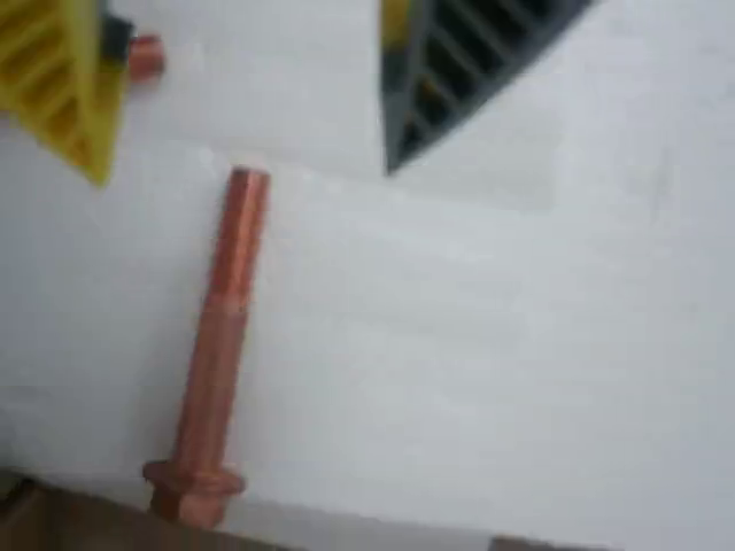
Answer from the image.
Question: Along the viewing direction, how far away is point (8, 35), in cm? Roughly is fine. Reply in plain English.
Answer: The estimated depth of point (8, 35) from the camera is 7 cm.

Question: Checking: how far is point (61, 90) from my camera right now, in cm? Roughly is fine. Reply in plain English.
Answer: In camera coordinates, point (61, 90) has a depth of 8 cm.

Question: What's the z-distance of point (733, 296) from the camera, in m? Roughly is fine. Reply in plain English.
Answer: The depth of point (733, 296) is 0.20 m.

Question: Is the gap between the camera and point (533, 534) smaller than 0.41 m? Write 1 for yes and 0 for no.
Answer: 1

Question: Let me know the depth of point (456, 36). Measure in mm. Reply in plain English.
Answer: Point (456, 36) has a depth from the camera of 76 mm.

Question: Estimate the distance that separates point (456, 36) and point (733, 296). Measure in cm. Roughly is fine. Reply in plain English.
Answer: From point (456, 36) to point (733, 296) it is 18 cm.

